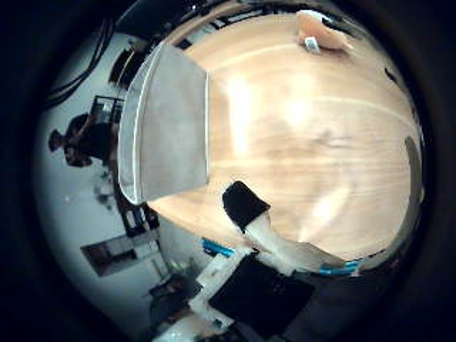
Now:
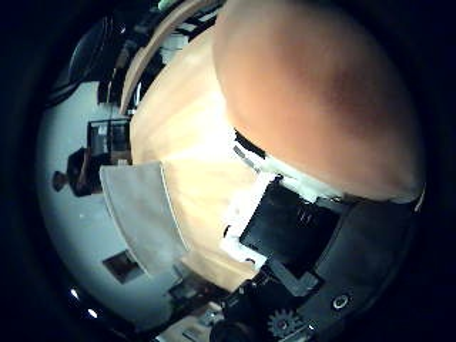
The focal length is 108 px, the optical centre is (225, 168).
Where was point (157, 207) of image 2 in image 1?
[195, 96]
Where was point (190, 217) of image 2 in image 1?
[238, 103]
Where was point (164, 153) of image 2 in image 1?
[215, 64]
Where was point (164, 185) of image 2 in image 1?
[206, 87]
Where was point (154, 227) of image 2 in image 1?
[185, 111]
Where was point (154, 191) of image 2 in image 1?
[198, 83]
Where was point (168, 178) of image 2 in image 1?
[215, 80]
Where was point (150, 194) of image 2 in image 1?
[193, 81]
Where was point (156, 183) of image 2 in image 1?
[201, 79]
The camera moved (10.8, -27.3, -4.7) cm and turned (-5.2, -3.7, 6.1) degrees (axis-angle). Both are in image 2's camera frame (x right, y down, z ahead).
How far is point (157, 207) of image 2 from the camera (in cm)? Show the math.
In image 1: (195, 96)
Lens distortion: too large to triangulate
Estimated depth ≈ 24.3 cm
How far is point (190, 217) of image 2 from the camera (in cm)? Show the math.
In image 1: (238, 103)
Lens distortion: too large to triangulate
Estimated depth ≈ 23.5 cm
